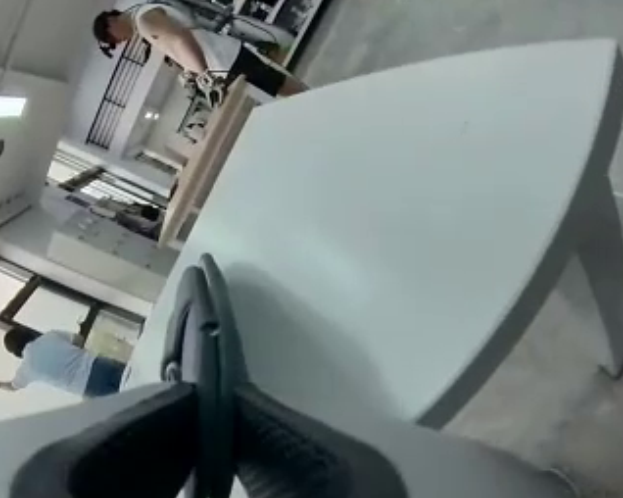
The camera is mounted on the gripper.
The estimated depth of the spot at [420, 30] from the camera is one hundred ninety-eight centimetres.
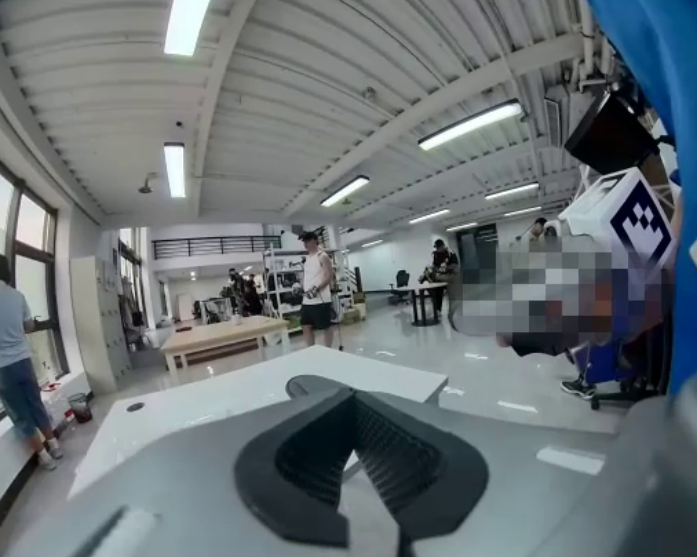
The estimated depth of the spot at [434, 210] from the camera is five hundred thirty-one centimetres.
